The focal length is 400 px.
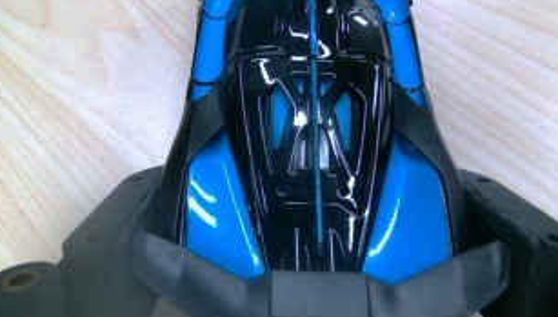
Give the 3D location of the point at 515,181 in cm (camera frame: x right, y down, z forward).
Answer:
(6.9, 0.7, 11.6)

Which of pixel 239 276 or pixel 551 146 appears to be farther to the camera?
pixel 551 146

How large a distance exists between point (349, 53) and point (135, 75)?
8.3 centimetres

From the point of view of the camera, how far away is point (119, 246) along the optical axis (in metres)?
0.064

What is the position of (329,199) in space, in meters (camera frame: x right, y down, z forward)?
(0.009, 0.007, 0.071)

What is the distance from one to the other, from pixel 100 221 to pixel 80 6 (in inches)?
4.68

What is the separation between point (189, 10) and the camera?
0.153 m

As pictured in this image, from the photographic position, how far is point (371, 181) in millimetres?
73

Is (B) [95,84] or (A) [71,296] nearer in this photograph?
(A) [71,296]

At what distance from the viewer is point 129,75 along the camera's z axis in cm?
13.5

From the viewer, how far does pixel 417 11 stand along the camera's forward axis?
0.155 meters

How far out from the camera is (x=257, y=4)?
0.091 meters

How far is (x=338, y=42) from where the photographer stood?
0.083 m

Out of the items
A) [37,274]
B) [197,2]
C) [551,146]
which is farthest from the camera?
[197,2]

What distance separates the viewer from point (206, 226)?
0.069 metres

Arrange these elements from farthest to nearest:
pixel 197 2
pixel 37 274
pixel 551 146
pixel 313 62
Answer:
pixel 197 2, pixel 551 146, pixel 313 62, pixel 37 274

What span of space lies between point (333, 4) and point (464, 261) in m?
0.059

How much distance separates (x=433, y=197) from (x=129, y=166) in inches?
3.32

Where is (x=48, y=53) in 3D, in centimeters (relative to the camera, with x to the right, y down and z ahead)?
(-8.3, -3.7, 14.0)

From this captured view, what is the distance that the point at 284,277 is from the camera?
2.40 inches

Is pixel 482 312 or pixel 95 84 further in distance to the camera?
pixel 95 84

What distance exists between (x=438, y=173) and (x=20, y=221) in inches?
4.21

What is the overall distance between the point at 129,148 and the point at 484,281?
99 millimetres
